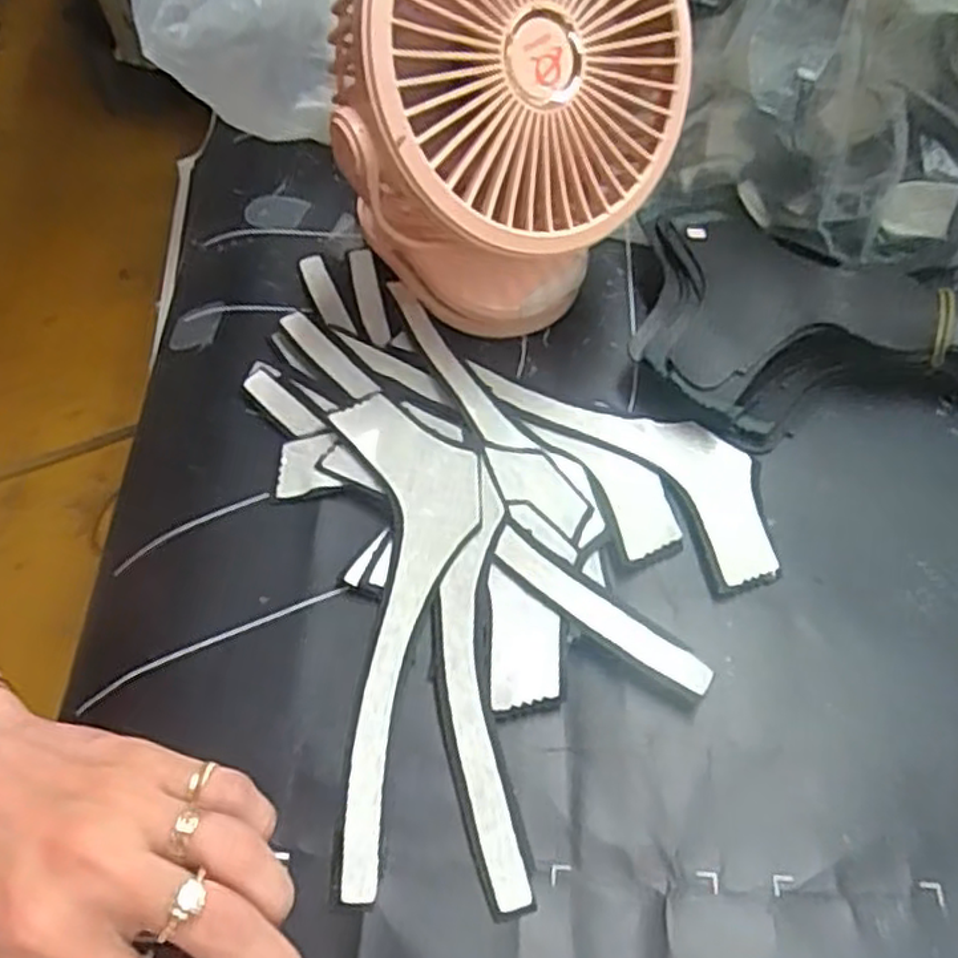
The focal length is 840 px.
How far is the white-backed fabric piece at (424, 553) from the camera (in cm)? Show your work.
Edge pixels: (360, 400), (370, 905)
Actual size ≈ 18.5 cm
Size in pixels = sqrt((370 - 360)^2 + (905 - 400)^2) = 505 px
Depth = focal length * actual size / size in pixels = 840 * 18.5 / 505 = 30.8 cm
